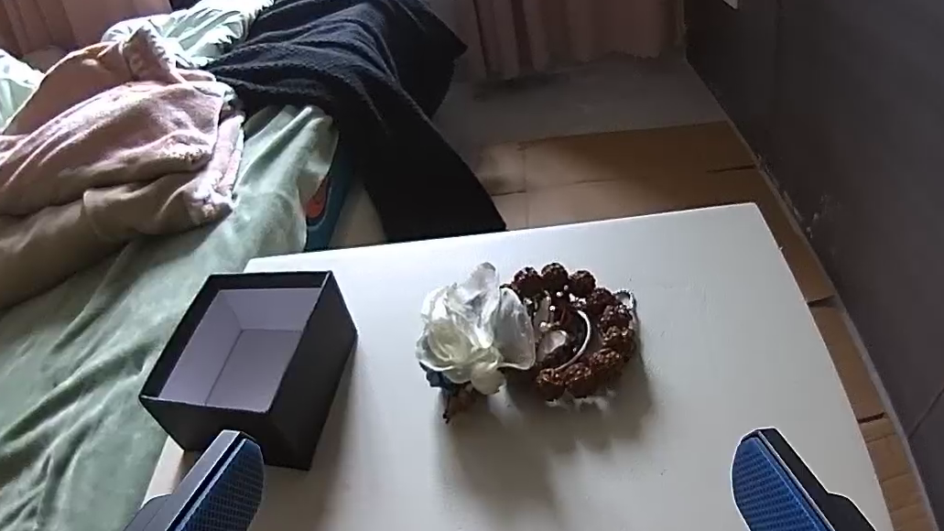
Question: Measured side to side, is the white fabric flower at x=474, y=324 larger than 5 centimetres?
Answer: yep

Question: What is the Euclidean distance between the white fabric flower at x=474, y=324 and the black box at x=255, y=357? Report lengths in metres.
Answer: The straight-line distance between the white fabric flower at x=474, y=324 and the black box at x=255, y=357 is 0.180 metres.

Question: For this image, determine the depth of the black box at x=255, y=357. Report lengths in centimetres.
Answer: The black box at x=255, y=357 is at a depth of 38.5 centimetres.

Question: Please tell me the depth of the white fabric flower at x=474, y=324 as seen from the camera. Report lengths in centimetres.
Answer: The z-distance from the camera to the white fabric flower at x=474, y=324 is 31.9 centimetres.

